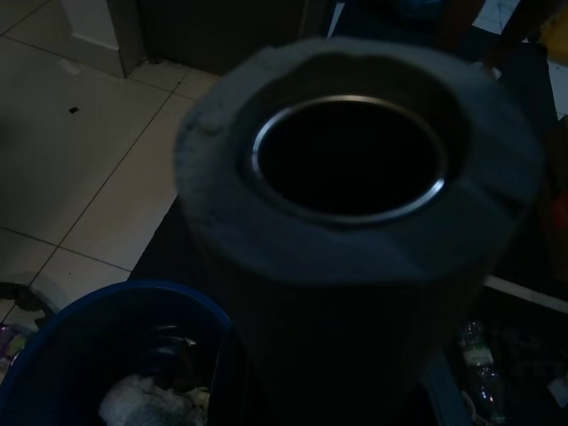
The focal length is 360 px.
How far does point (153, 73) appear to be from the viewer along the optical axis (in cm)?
111.5

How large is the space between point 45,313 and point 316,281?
0.85 m

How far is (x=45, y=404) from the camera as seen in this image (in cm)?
47.6

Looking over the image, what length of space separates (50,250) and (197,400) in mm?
469

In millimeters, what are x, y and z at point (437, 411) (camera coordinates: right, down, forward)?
(28, 36, 65)

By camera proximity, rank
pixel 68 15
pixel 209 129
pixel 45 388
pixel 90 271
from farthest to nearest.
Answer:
pixel 68 15, pixel 90 271, pixel 45 388, pixel 209 129

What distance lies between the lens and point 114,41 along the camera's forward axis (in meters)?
0.99

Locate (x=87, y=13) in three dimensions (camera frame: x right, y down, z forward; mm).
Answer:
(-516, -527, 938)

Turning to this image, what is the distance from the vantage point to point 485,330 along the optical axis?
0.84m

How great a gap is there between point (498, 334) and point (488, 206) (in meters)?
0.97

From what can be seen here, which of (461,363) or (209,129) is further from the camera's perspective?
(461,363)

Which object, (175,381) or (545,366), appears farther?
(545,366)

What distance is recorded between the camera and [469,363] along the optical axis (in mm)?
798

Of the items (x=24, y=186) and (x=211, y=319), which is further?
(x=24, y=186)

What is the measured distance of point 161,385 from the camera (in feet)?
2.06

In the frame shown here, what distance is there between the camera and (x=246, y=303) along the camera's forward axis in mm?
46

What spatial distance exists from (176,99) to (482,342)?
3.384 ft

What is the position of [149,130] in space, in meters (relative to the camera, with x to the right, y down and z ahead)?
(-0.373, -0.230, 0.994)

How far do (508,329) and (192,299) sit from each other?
763mm

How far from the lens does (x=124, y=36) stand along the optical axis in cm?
100.7

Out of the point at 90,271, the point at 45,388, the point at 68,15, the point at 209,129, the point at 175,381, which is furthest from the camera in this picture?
the point at 68,15

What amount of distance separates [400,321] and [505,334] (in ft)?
3.21

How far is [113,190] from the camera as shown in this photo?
2.928 feet
